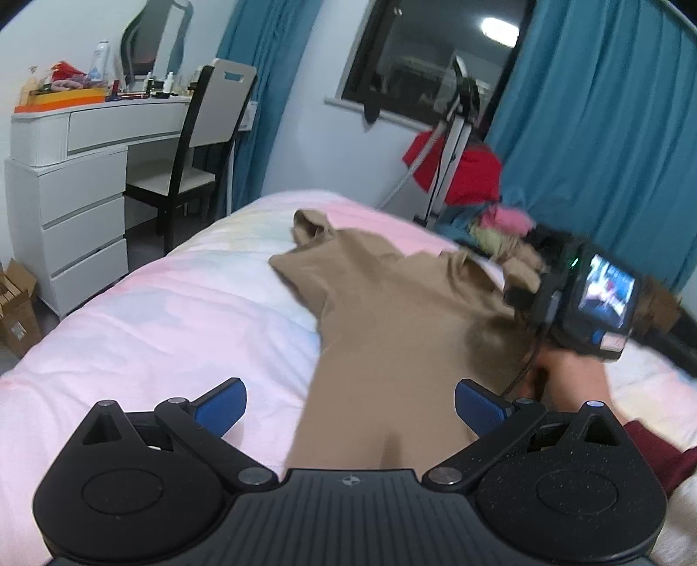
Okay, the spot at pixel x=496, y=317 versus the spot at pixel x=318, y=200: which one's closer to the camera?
the spot at pixel x=496, y=317
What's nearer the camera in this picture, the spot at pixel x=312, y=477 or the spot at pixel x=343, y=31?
the spot at pixel x=312, y=477
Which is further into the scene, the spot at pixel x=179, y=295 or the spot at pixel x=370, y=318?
the spot at pixel x=370, y=318
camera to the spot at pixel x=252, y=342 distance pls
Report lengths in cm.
around 27.0 cm
